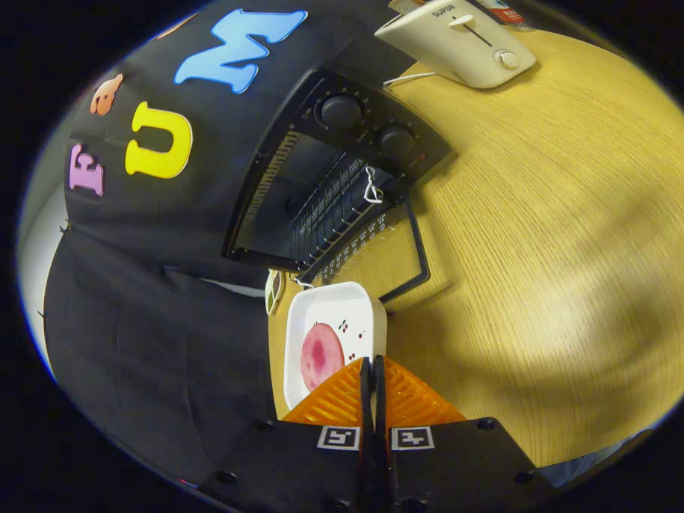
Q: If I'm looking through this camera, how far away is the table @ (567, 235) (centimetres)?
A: 11.4 centimetres.
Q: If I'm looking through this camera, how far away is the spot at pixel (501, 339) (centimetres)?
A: 14.3 centimetres.
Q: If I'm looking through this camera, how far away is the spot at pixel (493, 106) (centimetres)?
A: 17.7 centimetres.
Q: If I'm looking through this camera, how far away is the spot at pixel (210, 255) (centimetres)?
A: 94.2 centimetres.
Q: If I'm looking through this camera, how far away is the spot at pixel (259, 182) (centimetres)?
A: 22.9 centimetres.
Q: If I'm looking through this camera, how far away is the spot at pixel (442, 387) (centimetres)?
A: 17.4 centimetres.
